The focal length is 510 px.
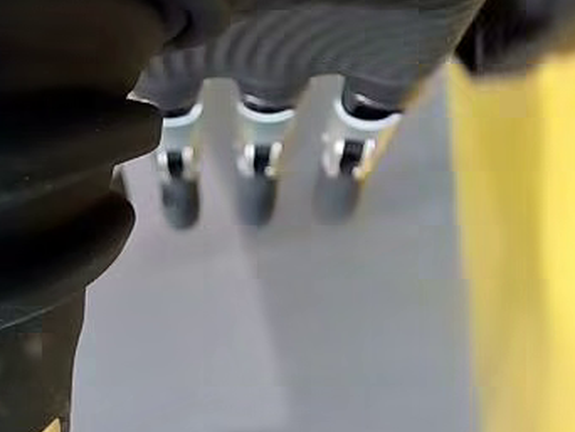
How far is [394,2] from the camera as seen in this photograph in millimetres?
85

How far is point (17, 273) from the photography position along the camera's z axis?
5.5 cm

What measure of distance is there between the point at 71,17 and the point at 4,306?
0.107ft

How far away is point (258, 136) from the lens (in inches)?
6.15

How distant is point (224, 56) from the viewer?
0.10 metres

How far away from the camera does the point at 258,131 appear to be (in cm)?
15.3

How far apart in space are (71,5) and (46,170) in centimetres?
1.7

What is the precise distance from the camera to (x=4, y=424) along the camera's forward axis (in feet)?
0.21

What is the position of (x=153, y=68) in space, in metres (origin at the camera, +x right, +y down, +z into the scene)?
(-0.026, -0.029, 0.101)

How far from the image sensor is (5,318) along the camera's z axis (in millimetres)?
55

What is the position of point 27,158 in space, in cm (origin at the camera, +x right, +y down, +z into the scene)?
(-2.7, -0.6, 5.1)

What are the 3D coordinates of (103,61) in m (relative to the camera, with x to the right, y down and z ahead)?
(-0.022, -0.018, 0.059)

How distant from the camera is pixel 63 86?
5.5 cm

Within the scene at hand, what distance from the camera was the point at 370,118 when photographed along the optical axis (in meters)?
0.13
